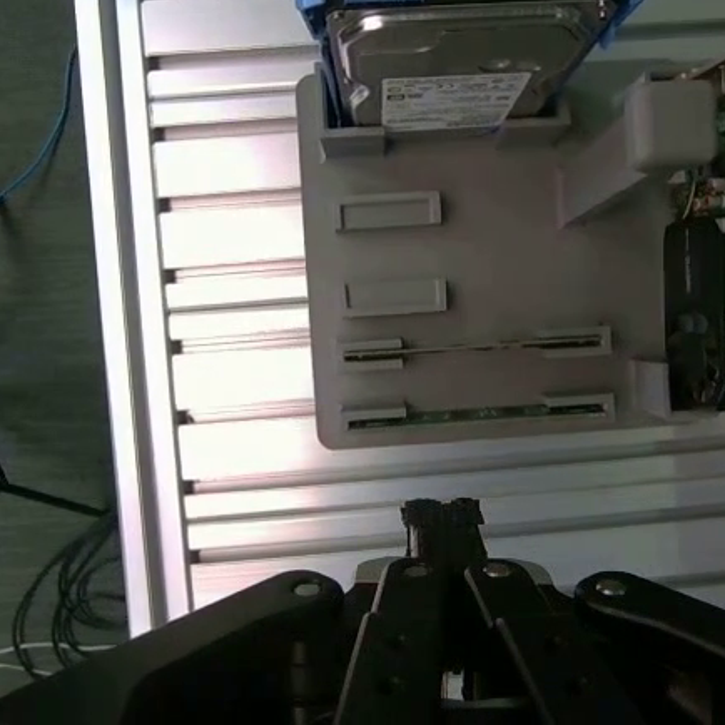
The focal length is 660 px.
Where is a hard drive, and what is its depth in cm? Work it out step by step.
Location: (465, 40)
Edge pixels: (317, 35), (614, 31)
Apparent span = sqrt((614 - 317)^2 + (35 - 31)^2) = 297 px
Actual span ≈ 10.9 cm
Distance = focal length * actual span / apparent span = 660 * 10.9 / 297 = 24.2 cm
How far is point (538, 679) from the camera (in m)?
0.077
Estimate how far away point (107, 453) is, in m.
1.186
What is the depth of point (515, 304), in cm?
36.2
